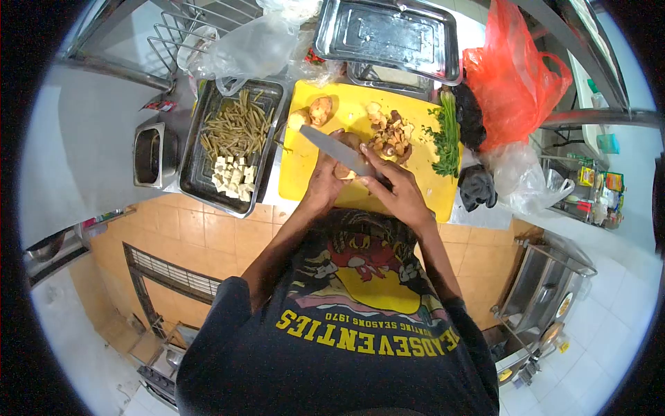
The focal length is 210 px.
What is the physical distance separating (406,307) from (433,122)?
430 millimetres

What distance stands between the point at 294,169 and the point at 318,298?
326 mm

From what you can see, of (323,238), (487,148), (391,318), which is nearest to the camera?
(391,318)

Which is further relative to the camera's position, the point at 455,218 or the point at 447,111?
the point at 455,218

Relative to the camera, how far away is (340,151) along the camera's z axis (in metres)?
0.315

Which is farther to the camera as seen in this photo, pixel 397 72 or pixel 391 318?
pixel 397 72

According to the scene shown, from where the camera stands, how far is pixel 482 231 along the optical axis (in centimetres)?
143.3

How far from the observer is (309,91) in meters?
0.449

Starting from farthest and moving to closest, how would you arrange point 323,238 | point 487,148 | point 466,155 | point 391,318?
point 466,155
point 487,148
point 323,238
point 391,318

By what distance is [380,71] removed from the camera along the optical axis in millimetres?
451

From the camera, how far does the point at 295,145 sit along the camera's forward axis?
1.555 ft

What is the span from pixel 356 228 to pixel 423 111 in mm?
332

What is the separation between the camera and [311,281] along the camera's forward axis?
0.912 feet

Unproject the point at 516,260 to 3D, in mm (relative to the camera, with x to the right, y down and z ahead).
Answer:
(1638, 509, 1490)

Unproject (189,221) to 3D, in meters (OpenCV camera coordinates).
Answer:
(-1.227, 0.112, 1.356)

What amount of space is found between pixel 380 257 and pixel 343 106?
34.4 cm

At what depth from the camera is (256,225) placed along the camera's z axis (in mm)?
1475

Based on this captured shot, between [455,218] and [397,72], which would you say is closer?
[397,72]

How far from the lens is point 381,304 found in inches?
9.92

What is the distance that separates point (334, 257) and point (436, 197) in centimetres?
32.2

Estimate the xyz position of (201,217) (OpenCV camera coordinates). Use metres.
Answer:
(-1.140, 0.081, 1.408)

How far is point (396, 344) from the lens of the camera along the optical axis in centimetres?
19.4

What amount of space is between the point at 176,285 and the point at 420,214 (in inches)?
92.82
